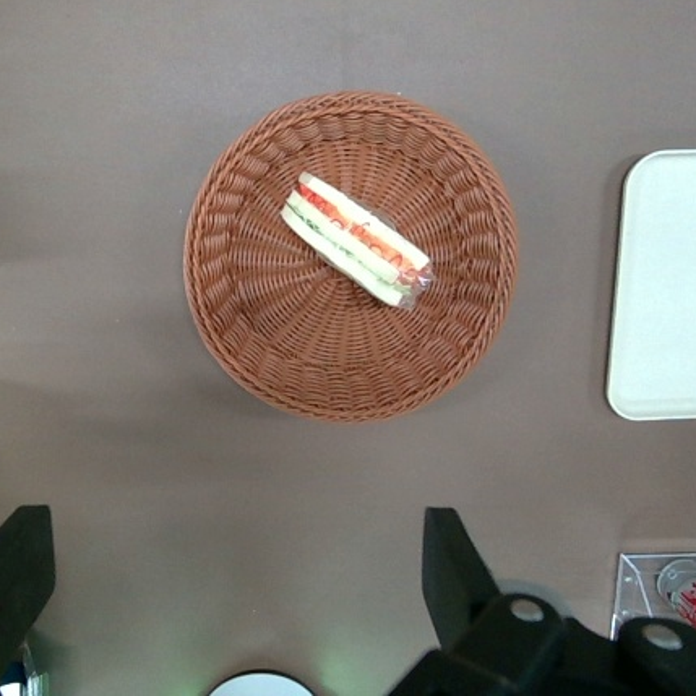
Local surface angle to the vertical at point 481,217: 30°
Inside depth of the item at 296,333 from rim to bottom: 46 mm
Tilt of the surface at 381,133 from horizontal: 58°
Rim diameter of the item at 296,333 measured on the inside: 274 mm
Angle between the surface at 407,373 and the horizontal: 46°
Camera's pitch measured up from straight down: 17°
